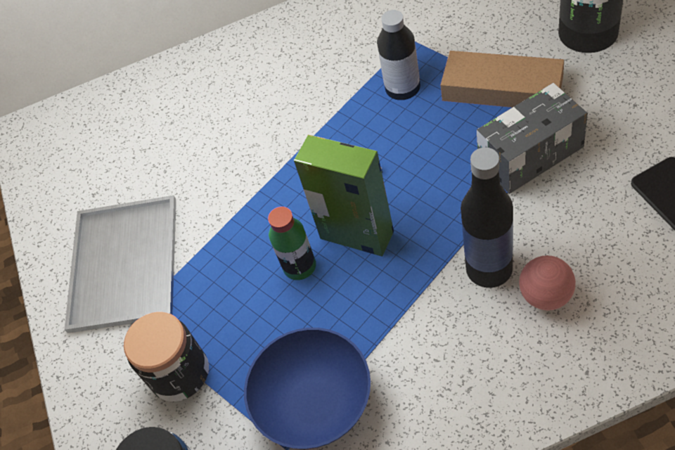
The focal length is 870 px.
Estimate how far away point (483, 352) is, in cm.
105.6
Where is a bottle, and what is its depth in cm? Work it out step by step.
Pixel: (398, 57)
Edges: (379, 57), (415, 52)
Size in the image = sqrt((415 - 379)**2 + (57 - 52)**2) = 36 px
Physical size ~ 5.2 cm
Distance from the camera = focal length * physical size / size in the image = 870 * 5.2 / 36 = 125.7 cm
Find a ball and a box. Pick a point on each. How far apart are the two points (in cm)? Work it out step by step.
Ball: at (547, 283), depth ~ 102.3 cm
Box: at (534, 136), depth ~ 112.7 cm
Offset across the image ~ 18.4 cm
Depth offset = 112.7 - 102.3 = 10.4 cm
Total distance = sqrt(offset across the image**2 + depth offset**2) = sqrt(18.4**2 + 10.4**2) = 21.1 cm
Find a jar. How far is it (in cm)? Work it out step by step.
Pixel: (166, 356)
Edges: (136, 320), (196, 391)
Size in the image = sqrt((196 - 136)**2 + (391 - 320)**2) = 93 px
Physical size ~ 11.7 cm
Distance from the camera = focal length * physical size / size in the image = 870 * 11.7 / 93 = 109.5 cm
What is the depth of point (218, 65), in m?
1.40
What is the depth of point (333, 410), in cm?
104.0
